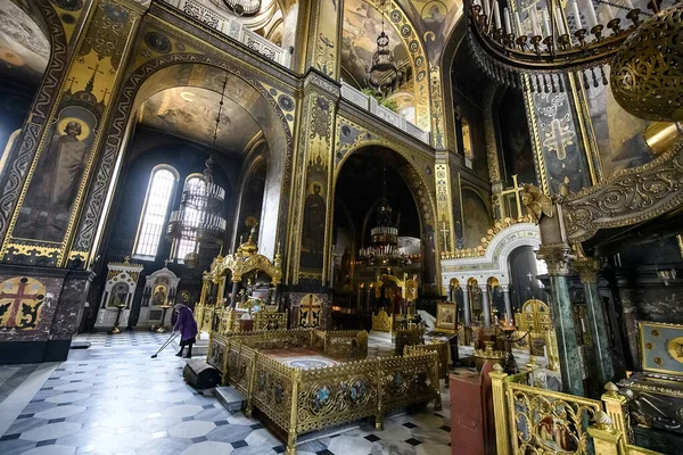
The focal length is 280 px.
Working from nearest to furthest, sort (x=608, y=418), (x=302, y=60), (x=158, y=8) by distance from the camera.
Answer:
(x=608, y=418)
(x=158, y=8)
(x=302, y=60)

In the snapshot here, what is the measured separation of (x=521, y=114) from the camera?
15.2m

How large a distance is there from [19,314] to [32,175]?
233cm

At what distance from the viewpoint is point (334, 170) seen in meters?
8.79

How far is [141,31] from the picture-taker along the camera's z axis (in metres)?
6.61

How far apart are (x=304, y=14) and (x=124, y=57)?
6.37 meters

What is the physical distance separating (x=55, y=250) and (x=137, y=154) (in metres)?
9.75

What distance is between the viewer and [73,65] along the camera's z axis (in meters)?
5.47

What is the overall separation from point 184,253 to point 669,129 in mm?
15515

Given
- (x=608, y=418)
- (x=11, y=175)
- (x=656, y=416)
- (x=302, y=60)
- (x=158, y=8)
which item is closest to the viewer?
(x=608, y=418)

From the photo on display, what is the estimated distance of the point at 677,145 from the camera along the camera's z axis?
192 cm

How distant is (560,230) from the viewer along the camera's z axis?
2.46 metres

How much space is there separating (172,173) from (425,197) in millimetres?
12227

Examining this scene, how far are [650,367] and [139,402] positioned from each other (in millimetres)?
5845

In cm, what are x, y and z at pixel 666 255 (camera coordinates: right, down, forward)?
(395, 34, 336)

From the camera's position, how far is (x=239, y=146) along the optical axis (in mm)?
14320

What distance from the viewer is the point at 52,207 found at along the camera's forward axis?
4.87 m

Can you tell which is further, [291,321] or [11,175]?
[291,321]

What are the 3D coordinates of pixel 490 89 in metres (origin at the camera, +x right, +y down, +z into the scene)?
(8.56, -7.97, 15.94)

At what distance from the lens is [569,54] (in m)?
3.42

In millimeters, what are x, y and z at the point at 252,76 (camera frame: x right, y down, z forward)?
(-2657, -4485, 8227)

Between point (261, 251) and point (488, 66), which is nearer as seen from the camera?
point (488, 66)

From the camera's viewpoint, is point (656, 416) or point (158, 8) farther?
point (158, 8)
